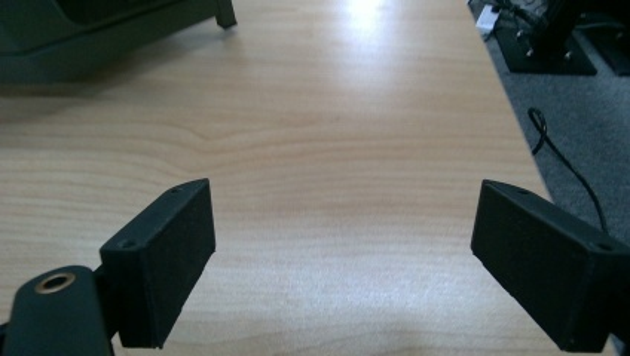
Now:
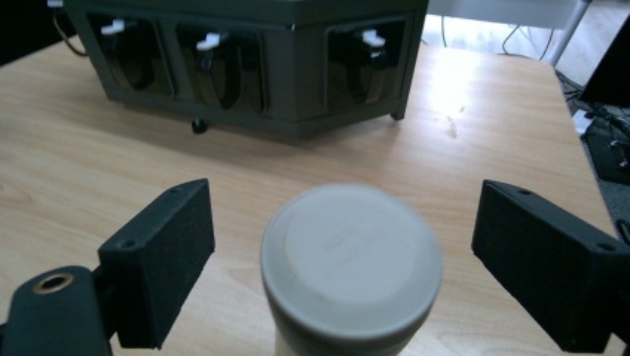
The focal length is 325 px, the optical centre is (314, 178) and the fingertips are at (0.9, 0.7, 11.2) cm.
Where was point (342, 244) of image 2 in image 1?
out of view
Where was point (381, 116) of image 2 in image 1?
[197, 25]
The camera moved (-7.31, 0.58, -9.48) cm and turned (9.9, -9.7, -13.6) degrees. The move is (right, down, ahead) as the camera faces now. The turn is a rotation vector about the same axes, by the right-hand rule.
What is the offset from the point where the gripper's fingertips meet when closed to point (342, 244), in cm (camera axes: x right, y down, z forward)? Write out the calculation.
Same point in image 1: out of view, so can't triangulate
Depth ≈ 9.1 cm
Right of the camera = (x − centre x) × depth ÷ focal length = (342 − 314) × 9.1 ÷ 325 = 0.8 cm
Down from the camera = (y − centre y) × depth ÷ focal length = (244 − 178) × 9.1 ÷ 325 = 1.8 cm
From the fingertips = (right, down, depth) − fingertips = (0.8, 1.8, 9.1) − (0.9, 0.7, 11.2) = (-0.1, 1.1, -2.1) cm
Is that point where the fingertips would close? yes
